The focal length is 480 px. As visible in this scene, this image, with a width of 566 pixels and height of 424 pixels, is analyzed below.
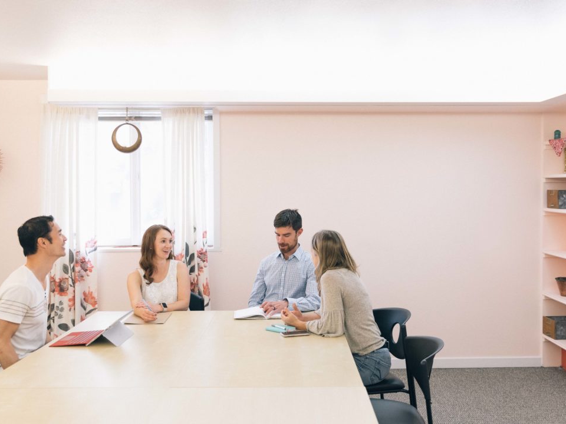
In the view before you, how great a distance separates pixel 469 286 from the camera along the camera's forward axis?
4.71m

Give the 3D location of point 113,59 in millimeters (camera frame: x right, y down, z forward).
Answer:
(-1407, -1270, 3993)

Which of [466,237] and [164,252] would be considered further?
[466,237]

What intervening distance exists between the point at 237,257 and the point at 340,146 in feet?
4.79

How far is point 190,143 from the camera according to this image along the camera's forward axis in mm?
4531

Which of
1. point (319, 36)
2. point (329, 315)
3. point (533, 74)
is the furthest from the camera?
point (533, 74)

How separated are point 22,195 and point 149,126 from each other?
1.39 meters

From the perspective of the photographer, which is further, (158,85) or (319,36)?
(158,85)

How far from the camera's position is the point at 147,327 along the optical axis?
9.82 feet

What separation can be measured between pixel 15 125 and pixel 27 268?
249 centimetres

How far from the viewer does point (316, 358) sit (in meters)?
2.39

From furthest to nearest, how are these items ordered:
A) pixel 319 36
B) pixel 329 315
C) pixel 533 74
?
1. pixel 533 74
2. pixel 319 36
3. pixel 329 315

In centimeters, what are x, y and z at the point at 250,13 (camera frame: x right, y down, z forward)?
(-20, -123, 300)

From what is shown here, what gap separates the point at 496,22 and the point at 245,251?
280 centimetres

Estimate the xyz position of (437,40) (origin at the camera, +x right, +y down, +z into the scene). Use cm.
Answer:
(113, -126, 356)

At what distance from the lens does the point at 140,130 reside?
15.1 feet

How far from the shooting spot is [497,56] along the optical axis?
3959 mm

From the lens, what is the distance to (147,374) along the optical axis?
2203 mm

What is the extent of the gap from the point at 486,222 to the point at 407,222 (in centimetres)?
75

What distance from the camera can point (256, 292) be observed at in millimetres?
3786

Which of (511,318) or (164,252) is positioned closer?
(164,252)

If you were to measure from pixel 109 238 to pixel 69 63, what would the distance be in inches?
65.5

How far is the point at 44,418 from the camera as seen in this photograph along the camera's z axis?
175 centimetres
